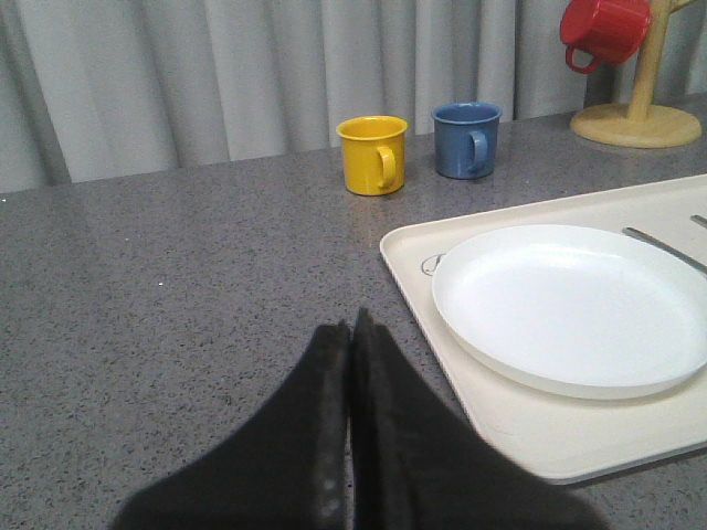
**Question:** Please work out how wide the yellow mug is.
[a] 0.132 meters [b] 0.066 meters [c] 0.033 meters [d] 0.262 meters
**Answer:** [b] 0.066 meters

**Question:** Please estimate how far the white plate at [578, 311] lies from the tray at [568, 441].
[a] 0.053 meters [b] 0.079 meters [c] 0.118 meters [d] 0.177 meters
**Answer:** [c] 0.118 meters

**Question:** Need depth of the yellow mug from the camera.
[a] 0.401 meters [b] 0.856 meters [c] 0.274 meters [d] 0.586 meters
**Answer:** [d] 0.586 meters

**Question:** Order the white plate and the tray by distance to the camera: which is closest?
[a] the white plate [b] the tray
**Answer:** [b] the tray

